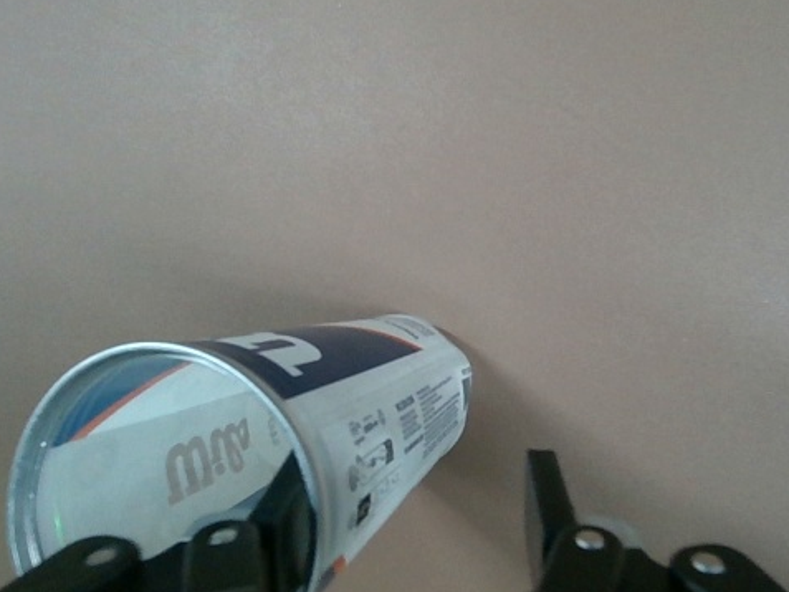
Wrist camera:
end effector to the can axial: 2.0cm
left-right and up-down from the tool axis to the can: Left 7.8cm, up 1.0cm
